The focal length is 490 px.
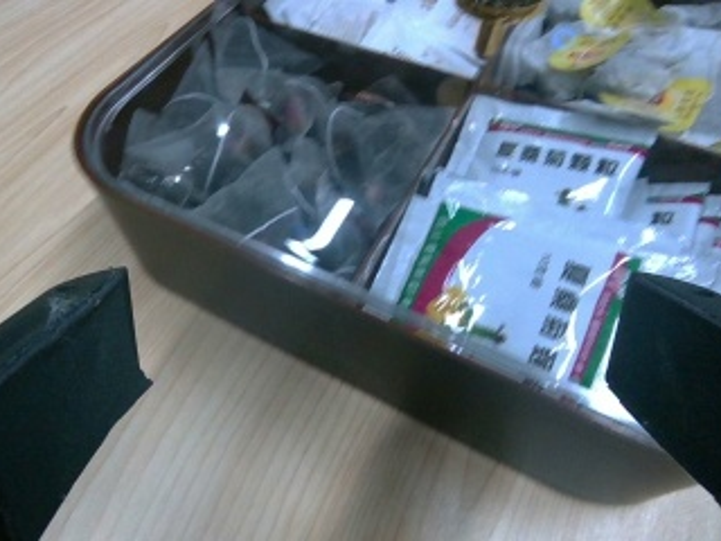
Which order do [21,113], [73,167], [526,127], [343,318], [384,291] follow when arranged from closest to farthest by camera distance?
[343,318], [384,291], [526,127], [73,167], [21,113]

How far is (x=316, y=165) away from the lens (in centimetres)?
18.9

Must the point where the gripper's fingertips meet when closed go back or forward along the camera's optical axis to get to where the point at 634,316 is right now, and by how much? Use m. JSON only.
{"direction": "back", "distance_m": 0.031}

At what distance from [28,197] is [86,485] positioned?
0.154 meters

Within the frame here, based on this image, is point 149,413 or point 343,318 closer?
point 343,318

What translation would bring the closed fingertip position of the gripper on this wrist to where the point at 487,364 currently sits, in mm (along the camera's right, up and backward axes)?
(31, -17, -16)

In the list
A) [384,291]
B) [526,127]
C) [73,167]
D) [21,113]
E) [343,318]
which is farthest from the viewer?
[21,113]

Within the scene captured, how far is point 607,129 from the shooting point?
0.625 feet

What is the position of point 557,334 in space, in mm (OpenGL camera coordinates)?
(58, -19, -149)

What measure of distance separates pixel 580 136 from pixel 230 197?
0.438ft

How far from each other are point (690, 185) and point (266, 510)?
19.7cm

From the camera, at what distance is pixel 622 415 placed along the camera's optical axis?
0.124 meters

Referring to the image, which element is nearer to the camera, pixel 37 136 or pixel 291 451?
pixel 291 451

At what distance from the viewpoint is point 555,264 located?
0.509ft

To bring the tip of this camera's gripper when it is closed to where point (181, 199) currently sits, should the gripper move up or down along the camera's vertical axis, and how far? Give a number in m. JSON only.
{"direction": "up", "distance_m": 0.034}

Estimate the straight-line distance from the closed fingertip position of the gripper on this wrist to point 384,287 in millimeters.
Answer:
54

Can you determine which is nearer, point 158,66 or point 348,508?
point 348,508

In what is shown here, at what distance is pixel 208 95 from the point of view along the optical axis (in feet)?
0.690

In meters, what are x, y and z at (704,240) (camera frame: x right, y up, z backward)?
(0.125, 0.011, -0.186)

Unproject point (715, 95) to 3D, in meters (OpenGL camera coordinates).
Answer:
(0.150, 0.074, -0.217)

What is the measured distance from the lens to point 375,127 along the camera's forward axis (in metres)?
0.190

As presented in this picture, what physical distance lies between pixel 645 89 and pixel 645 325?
165 millimetres

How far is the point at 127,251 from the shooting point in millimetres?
222

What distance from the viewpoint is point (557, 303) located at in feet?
0.496

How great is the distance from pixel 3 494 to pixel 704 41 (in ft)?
0.965

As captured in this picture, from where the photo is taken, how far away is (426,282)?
164 mm

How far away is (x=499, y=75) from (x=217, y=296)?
166 mm
